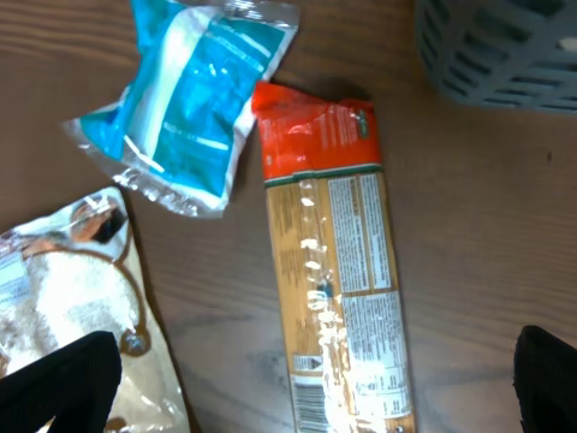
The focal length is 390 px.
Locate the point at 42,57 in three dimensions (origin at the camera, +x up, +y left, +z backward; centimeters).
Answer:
(13.1, 20.2, -32.4)

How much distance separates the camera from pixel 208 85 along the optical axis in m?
0.26

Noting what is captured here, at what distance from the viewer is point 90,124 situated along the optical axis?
9.74 inches

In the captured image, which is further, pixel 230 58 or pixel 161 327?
pixel 161 327

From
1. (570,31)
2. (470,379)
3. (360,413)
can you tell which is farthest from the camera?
(470,379)

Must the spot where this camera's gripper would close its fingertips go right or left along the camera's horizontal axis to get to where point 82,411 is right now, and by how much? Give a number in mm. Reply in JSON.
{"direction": "left", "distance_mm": 46}

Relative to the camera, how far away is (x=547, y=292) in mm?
265

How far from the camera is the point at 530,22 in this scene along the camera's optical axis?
0.12 meters

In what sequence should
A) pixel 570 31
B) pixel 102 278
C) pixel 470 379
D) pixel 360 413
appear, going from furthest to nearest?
pixel 102 278
pixel 470 379
pixel 360 413
pixel 570 31

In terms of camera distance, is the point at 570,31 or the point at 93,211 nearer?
the point at 570,31

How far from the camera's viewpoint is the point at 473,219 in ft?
0.90

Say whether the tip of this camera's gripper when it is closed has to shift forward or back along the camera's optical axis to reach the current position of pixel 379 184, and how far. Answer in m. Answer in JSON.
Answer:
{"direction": "forward", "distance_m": 0.157}

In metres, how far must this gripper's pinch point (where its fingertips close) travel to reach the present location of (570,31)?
0.13

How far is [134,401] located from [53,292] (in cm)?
10.1

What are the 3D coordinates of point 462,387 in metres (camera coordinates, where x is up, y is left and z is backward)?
(-0.122, -0.124, -0.273)

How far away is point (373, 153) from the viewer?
0.828 ft

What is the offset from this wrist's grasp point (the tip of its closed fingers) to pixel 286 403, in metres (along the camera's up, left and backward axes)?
(-0.106, 0.003, -0.197)

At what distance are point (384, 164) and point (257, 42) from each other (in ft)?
0.40

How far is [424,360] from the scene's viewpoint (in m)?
0.28

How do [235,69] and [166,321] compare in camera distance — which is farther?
[166,321]

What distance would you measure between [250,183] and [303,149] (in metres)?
0.06

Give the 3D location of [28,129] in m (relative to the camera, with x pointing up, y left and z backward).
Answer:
(0.072, 0.214, -0.325)

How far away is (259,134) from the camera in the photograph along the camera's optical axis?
0.972 ft

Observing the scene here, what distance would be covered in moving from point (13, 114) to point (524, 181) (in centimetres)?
40.2

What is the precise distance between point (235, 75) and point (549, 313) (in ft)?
0.89

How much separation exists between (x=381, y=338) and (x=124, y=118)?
0.691 ft

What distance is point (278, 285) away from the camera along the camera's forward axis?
273 millimetres
